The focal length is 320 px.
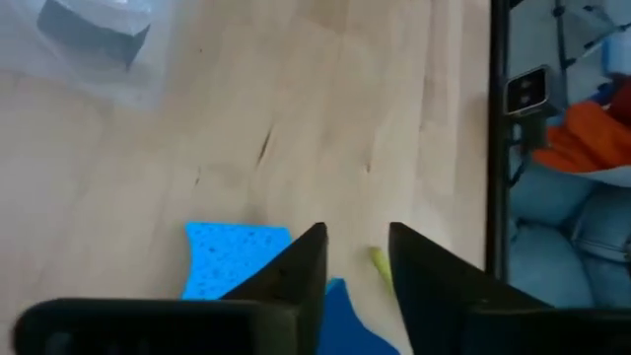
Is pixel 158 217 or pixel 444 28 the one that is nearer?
pixel 158 217

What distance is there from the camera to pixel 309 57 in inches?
10.65

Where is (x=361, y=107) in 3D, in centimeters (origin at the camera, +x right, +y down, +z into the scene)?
(3.8, -6.5, 28.4)

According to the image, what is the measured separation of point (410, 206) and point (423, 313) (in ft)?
0.715

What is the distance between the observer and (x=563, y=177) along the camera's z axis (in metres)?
0.589

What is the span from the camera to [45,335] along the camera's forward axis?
35 mm

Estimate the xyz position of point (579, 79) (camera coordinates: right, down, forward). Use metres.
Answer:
(1.714, -0.670, 2.073)

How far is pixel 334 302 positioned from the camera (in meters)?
0.230

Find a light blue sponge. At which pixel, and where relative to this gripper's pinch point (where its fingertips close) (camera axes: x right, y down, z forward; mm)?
[232,258], offset (-63, 28, 85)

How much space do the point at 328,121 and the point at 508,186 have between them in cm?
21.7

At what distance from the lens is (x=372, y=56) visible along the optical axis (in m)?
0.303

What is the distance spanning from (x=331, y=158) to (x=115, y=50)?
16.7 cm

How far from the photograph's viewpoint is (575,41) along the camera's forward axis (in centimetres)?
218.7

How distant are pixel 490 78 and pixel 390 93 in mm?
160

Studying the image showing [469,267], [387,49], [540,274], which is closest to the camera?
[469,267]

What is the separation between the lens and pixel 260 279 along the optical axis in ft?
0.215

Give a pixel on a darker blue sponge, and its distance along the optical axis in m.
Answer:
(344,320), 0.228 m

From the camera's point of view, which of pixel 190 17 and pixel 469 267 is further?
pixel 190 17

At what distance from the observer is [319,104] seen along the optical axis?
266mm
